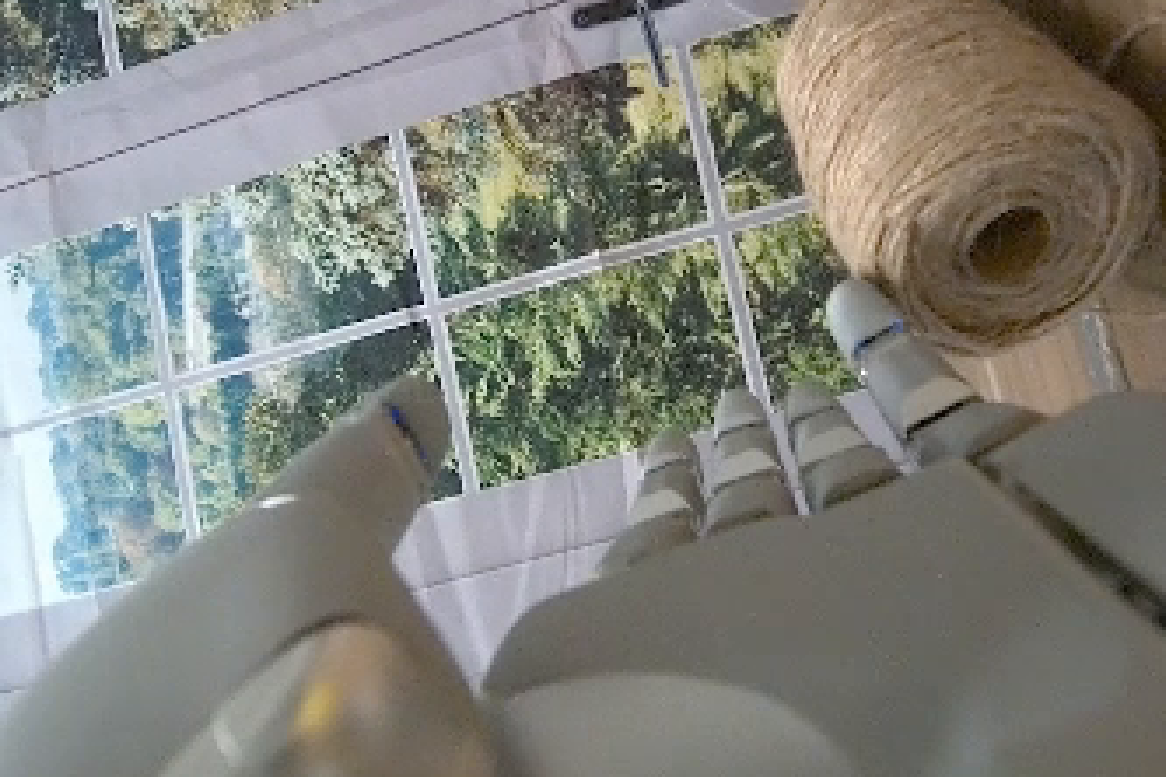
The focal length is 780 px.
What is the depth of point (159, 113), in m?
0.564
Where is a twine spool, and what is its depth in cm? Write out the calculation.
Location: (978, 162)
Edge pixels: (793, 38), (1106, 279)
Size in the image = √((1106 - 793)² + (279 - 38)²) = 395 px
Physical size ≈ 10.0 cm
Depth = focal length × physical size / size in the image = 780 × 10.0 / 395 = 19.7 cm
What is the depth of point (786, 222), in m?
0.507
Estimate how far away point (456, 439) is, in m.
0.522
